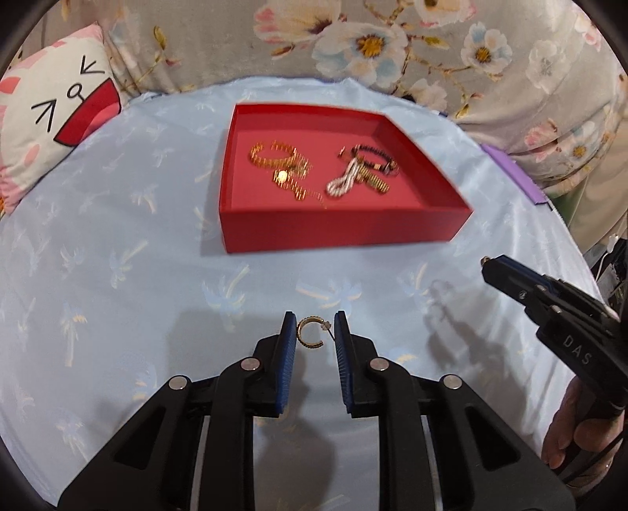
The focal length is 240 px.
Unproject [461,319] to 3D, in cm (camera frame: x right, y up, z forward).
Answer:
(13.5, -5.9, 18.7)

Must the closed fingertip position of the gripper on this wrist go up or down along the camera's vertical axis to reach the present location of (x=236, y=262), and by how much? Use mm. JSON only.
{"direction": "up", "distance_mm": 29}

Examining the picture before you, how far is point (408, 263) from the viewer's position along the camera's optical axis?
0.218 metres

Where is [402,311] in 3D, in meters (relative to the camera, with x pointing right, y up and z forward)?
(0.072, -0.046, 0.185)

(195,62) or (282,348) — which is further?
(195,62)

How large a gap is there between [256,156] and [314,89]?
28.9cm

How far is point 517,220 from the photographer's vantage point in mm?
326

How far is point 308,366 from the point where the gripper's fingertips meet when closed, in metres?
0.043

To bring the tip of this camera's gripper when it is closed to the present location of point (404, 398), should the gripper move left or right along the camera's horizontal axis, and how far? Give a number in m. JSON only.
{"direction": "right", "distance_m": 0.026}

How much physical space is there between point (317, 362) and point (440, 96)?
702 mm

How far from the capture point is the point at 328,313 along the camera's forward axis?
17.5cm

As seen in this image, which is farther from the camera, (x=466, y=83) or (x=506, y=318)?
(x=466, y=83)

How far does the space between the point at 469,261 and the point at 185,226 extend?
0.300 meters

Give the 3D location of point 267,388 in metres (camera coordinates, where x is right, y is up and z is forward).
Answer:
(-0.015, -0.042, 0.067)

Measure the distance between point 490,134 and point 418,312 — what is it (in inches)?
27.75

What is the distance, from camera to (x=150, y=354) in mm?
129

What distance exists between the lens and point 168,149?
0.276 metres

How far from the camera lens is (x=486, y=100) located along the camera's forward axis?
451 mm

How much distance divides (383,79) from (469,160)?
0.957 feet

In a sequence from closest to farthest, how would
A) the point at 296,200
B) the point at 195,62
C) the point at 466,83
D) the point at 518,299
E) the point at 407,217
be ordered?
the point at 518,299, the point at 407,217, the point at 296,200, the point at 195,62, the point at 466,83

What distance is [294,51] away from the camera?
15.68 inches

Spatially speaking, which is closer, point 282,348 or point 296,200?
point 282,348

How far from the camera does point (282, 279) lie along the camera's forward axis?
18.6 cm

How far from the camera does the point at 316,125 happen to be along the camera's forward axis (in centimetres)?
34.2

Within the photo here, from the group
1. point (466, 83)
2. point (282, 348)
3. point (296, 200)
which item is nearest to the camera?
point (282, 348)

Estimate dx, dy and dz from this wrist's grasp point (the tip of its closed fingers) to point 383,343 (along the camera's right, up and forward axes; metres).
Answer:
(0.051, -0.030, 0.035)

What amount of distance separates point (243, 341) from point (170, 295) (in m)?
0.068
